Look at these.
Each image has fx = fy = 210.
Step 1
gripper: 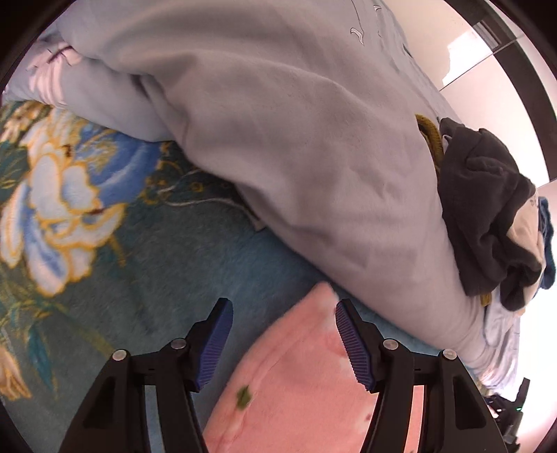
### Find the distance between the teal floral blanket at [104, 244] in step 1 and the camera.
approximately 11.6 cm

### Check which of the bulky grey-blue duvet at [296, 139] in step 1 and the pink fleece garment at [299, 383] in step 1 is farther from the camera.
the pink fleece garment

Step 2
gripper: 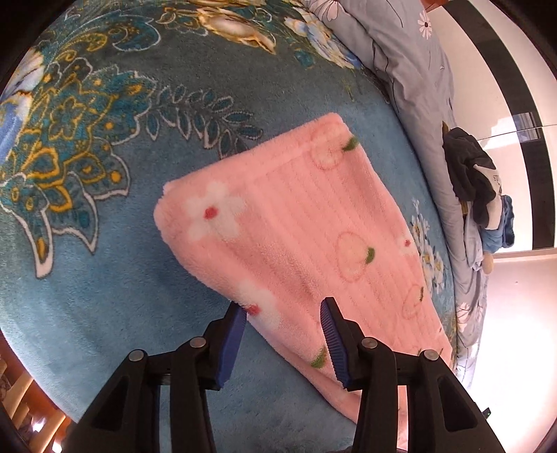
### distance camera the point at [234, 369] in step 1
approximately 12.3 cm

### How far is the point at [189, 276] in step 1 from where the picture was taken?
approximately 13.5 cm

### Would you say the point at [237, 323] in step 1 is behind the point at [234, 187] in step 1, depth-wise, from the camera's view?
no

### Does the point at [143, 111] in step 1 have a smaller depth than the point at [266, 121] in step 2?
yes

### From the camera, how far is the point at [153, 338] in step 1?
approximately 11.5 cm

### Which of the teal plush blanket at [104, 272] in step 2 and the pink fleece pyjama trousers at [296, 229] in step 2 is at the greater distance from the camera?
the pink fleece pyjama trousers

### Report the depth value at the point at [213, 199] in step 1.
approximately 15.3 cm

